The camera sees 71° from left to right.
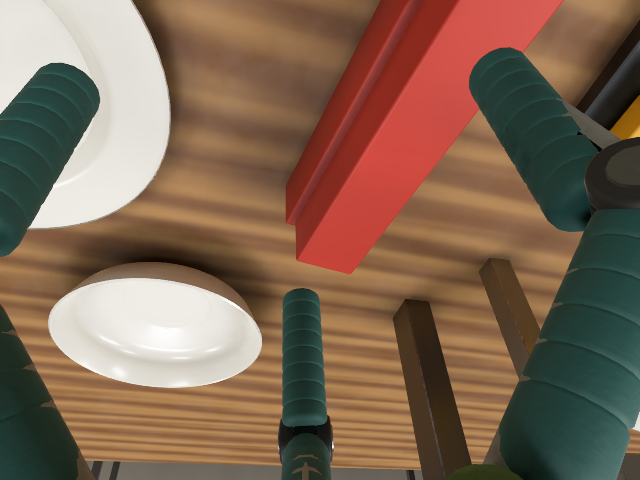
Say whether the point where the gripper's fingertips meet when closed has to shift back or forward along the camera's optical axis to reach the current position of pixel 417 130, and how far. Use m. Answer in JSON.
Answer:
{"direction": "forward", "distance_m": 0.114}

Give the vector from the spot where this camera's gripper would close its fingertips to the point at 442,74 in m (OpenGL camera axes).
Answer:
(0.067, 0.062, -0.091)

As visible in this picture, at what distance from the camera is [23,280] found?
0.445m

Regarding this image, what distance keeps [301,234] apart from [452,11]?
0.169 meters

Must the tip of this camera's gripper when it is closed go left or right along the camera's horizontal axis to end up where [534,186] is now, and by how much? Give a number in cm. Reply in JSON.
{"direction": "right", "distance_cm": 4.6}

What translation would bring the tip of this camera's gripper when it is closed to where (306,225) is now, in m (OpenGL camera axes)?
(-0.002, -0.008, -0.184)

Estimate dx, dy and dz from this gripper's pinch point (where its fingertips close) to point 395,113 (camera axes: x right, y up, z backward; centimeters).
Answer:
(4.7, 4.7, -10.6)

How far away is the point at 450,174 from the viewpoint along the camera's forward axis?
375mm

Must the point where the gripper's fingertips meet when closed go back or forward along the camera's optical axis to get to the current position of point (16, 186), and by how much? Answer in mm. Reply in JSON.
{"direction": "back", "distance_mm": 53}

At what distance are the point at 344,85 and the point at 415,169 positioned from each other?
0.079m

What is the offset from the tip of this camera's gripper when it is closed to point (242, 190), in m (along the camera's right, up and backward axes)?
(-0.057, 0.023, -0.248)

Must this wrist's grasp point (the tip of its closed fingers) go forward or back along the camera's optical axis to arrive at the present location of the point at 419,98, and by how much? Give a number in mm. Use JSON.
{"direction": "forward", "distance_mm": 100}

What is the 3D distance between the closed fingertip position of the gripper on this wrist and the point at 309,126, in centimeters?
21.7

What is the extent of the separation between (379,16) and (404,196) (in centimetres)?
10.7

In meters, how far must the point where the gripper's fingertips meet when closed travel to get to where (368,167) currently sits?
0.137

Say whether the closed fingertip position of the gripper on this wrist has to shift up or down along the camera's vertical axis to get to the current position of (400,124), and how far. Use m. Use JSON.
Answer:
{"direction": "up", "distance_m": 0.043}

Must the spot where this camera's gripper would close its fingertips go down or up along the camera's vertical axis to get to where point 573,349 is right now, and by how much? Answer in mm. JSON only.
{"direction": "down", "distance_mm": 33}

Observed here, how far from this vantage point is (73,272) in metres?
0.440

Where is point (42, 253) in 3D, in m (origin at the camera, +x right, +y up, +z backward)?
(-0.257, -0.013, -0.419)

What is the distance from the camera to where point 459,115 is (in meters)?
0.237
